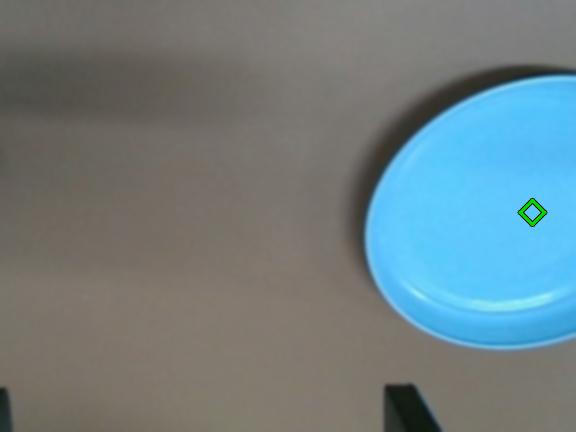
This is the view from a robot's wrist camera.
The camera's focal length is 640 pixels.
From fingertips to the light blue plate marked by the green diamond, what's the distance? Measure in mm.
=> 311mm
